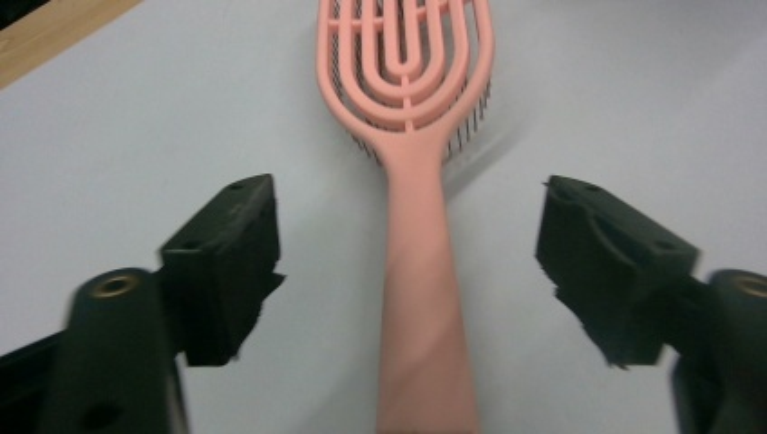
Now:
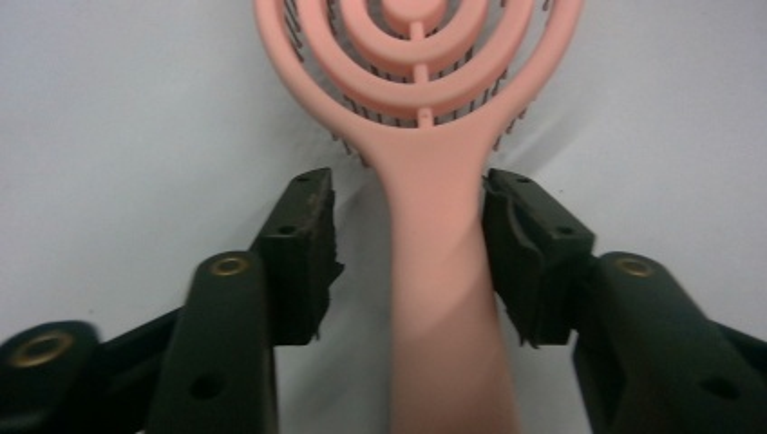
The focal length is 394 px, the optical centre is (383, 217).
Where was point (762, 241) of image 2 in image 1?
[651, 210]
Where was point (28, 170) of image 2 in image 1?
[179, 174]
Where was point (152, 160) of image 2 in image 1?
[251, 167]
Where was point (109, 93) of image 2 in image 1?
[228, 130]
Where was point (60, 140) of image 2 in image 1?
[198, 157]
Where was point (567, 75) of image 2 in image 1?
[515, 109]
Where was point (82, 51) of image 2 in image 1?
[214, 107]
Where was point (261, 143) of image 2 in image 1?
[317, 156]
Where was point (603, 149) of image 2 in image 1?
[539, 154]
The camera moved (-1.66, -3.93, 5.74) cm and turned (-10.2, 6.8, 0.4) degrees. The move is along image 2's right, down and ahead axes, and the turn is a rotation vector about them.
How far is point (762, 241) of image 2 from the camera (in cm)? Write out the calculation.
Same point in image 1: (651, 210)
Lens distortion: small
Without the rotation = (651, 210) rotated by (10.2, -6.8, -0.4) degrees = (591, 140)
Parallax in x = 591 - 762 = -171 px
Pixels from centre = 591 - 383 = 208 px
Depth = (focal length × move right - pixels from centre × move ahead) / parallax = (394 × (-1.66) - 208 × 5.74) / (-171) = (-654.04 - 1193.92) / (-171) = -1847.96 / (-171) = 10.8 cm
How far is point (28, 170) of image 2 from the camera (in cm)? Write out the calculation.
Same point in image 1: (179, 174)
Lens distortion: small
Without the rotation = (179, 174) rotated by (10.2, -6.8, -0.4) degrees = (105, 96)
Parallax in x = 105 - 28 = 77 px
Pixels from centre = 105 - 383 = -278 px
Depth = (focal length × move right - pixels from centre × move ahead) / parallax = (394 × (-1.66) - (-278) × 5.74) / 77 = (-654.04 - (-1595.72)) / 77 = 941.68 / 77 = 12.2 cm
